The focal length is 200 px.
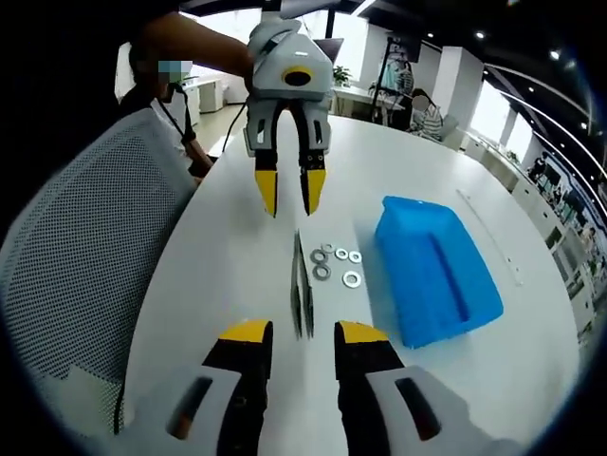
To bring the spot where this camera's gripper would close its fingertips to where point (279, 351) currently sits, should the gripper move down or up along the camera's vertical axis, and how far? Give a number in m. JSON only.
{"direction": "down", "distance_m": 0.035}

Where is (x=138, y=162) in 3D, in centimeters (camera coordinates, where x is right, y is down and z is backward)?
(-21.3, -8.9, -18.0)

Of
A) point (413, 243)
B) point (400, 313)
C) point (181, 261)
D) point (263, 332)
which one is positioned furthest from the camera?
point (413, 243)

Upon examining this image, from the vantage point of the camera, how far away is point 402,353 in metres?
0.14

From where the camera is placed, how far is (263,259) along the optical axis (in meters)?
0.20

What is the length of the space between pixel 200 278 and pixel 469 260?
1.012 ft

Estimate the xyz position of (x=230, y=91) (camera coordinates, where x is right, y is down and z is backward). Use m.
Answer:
(-1.622, -3.089, -3.403)

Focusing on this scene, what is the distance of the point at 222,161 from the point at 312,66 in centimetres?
27.3

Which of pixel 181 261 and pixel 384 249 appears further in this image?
pixel 384 249

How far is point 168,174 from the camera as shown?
0.23 metres

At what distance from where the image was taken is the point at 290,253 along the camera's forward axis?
0.21 metres

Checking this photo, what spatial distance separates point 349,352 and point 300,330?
0.10 m

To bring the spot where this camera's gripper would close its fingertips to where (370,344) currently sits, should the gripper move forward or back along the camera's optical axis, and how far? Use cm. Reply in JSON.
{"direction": "back", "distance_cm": 5.3}

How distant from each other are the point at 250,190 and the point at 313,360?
0.779ft

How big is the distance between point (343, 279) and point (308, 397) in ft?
0.39

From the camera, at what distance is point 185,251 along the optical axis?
0.20m

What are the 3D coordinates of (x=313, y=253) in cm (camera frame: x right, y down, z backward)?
(1.0, 2.3, -21.8)

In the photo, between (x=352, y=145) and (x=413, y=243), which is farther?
(x=352, y=145)

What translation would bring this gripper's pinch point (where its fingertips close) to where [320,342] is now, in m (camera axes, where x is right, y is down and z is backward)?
(0.009, 0.031, -0.026)

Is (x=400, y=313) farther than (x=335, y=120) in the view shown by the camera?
No

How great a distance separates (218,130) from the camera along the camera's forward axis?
2.49 m

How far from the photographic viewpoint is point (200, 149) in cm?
74.9

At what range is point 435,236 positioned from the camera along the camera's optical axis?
24.9cm

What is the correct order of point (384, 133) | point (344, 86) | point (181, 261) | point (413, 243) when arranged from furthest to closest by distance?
point (344, 86) > point (384, 133) > point (413, 243) > point (181, 261)

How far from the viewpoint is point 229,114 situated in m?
3.16

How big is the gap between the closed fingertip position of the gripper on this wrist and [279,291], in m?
0.06

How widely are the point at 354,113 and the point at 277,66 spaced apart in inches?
114.29
